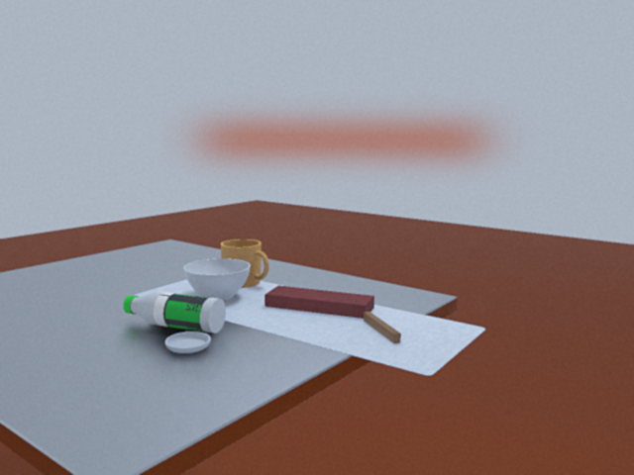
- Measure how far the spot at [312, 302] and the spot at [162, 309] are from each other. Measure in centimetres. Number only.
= 24.7
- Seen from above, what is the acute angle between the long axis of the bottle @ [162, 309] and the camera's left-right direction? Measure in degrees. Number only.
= 20
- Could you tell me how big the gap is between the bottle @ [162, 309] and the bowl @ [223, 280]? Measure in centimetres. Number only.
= 7.2
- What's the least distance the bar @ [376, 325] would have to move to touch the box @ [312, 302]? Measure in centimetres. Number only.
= 0.8
